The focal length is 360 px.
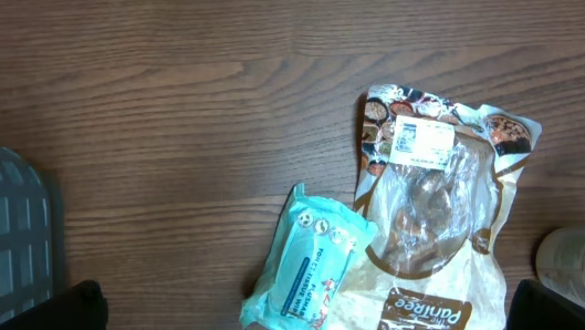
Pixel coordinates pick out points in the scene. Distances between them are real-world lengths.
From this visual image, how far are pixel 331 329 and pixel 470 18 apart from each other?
310 millimetres

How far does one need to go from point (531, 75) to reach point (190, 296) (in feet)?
1.219

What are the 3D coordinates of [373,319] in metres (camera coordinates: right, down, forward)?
(0.067, 0.127, 0.293)

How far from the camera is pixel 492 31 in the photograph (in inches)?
13.50

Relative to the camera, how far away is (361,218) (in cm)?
30.2

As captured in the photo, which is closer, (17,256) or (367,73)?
(17,256)

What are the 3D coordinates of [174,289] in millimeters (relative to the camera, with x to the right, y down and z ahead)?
(-103, 109, 306)

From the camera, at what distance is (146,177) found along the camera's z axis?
0.313 metres

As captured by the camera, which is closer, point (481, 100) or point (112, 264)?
point (112, 264)

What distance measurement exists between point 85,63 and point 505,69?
1.265ft

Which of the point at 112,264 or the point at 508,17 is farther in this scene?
the point at 508,17

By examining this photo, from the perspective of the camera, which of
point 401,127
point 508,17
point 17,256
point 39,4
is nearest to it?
point 17,256

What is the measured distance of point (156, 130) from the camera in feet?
1.040

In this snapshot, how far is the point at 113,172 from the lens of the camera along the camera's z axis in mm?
312

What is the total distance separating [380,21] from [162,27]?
20.0 centimetres

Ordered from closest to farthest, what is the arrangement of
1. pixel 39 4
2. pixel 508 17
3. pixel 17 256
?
pixel 17 256
pixel 39 4
pixel 508 17

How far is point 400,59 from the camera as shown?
33.5 centimetres

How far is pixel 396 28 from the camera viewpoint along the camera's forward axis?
338 mm

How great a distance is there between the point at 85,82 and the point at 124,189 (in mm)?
103

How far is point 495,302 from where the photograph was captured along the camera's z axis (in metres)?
0.305

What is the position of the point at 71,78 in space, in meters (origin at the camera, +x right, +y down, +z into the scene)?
(-0.198, -0.078, 0.317)

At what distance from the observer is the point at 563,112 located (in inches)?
13.40
